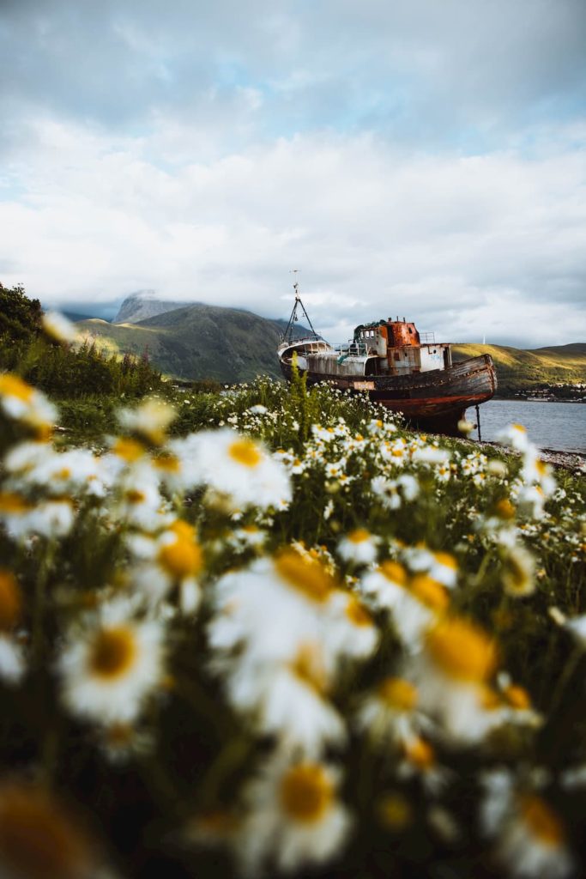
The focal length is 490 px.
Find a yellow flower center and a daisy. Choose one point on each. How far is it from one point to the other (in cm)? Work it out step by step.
Yellow flower center: at (462, 650), depth ~ 11.2 cm
Daisy: at (456, 678), depth ~ 11.2 cm
Difference across the image ~ 0.6 cm
Depth difference = 11.2 - 11.2 = 0.0 cm
Total distance = sqrt(difference across the image**2 + depth difference**2) = sqrt(0.6**2 + 0.0**2) = 0.6 cm
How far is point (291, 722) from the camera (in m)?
0.111
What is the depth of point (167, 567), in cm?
12.1
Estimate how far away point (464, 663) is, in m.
0.111
